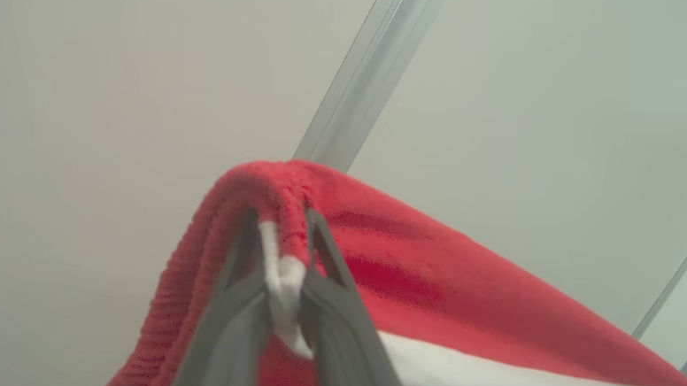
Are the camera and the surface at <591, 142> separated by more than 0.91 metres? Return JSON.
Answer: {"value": false}
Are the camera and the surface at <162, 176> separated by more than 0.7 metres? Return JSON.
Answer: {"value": false}
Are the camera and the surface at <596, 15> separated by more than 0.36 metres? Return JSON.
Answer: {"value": true}
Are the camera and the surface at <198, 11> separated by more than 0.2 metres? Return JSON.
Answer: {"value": true}
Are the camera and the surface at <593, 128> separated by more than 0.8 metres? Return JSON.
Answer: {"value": false}
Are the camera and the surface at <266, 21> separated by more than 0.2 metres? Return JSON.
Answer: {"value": true}
